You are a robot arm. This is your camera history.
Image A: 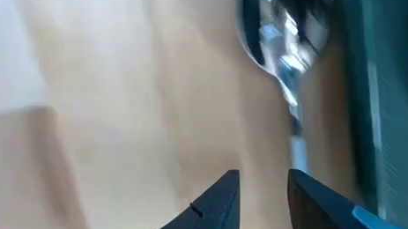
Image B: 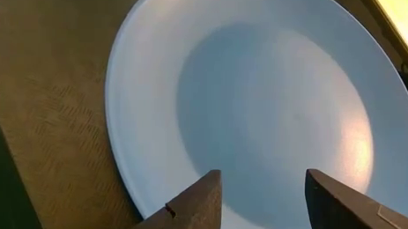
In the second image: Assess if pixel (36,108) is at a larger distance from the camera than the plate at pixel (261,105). No
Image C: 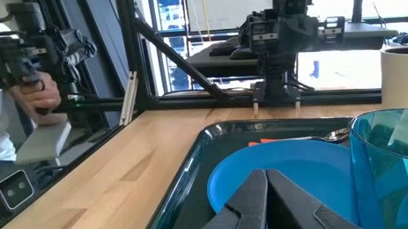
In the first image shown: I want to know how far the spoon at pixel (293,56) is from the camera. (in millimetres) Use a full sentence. From where the picture was taken, the spoon at pixel (293,56) is about 101 mm away.
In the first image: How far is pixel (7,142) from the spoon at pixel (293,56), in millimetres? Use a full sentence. Pixel (7,142) and the spoon at pixel (293,56) are 105 mm apart.
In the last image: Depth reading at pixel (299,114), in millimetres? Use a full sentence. The camera sees pixel (299,114) at a depth of 654 mm.
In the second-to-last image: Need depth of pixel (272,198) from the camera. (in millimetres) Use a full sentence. The camera sees pixel (272,198) at a depth of 172 mm.
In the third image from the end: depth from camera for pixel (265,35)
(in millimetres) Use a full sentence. The estimated depth of pixel (265,35) from the camera is 100 mm.
